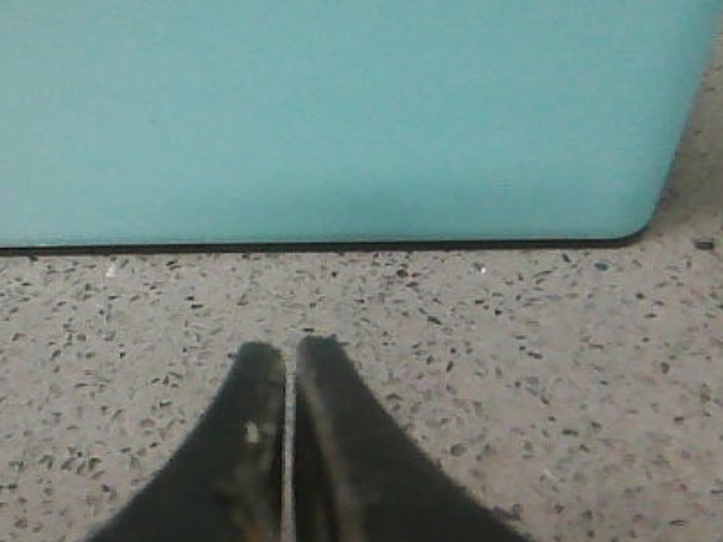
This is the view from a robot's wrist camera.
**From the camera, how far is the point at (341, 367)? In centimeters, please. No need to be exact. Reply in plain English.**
Maybe 10 centimeters.

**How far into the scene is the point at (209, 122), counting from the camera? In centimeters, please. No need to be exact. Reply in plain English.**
It's roughly 19 centimeters from the lens.

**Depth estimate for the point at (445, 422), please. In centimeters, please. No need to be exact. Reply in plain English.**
That's 18 centimeters.

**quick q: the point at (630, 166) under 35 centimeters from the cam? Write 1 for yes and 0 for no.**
1

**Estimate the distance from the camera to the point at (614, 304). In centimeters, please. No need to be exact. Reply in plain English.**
It's roughly 21 centimeters from the lens.

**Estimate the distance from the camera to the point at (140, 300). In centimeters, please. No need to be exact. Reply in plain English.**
It's about 20 centimeters away.

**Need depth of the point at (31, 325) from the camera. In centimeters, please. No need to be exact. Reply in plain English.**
The depth is 20 centimeters.

